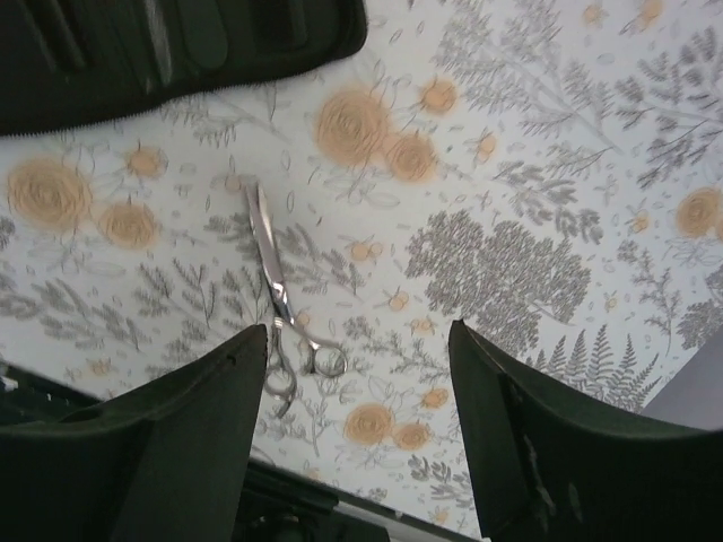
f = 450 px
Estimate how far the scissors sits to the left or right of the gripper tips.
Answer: 5.6 centimeters left
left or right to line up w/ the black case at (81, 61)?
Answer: left
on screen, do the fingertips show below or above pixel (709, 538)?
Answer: above
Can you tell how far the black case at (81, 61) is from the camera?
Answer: 21.3 centimeters
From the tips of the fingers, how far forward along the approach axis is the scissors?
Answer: 6.8 centimeters
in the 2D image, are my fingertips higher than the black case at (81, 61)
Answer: no
